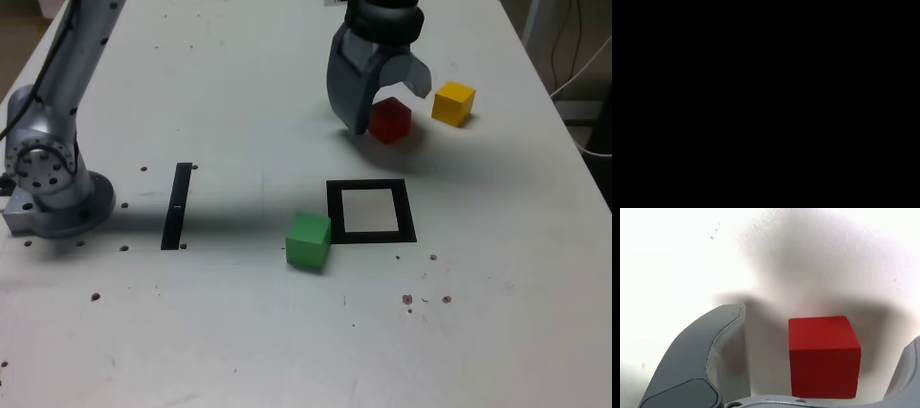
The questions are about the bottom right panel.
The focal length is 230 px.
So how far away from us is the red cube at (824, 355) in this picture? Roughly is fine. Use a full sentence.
Looking through the camera, the red cube at (824, 355) is about 130 millimeters away.
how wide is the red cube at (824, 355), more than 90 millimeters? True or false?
False
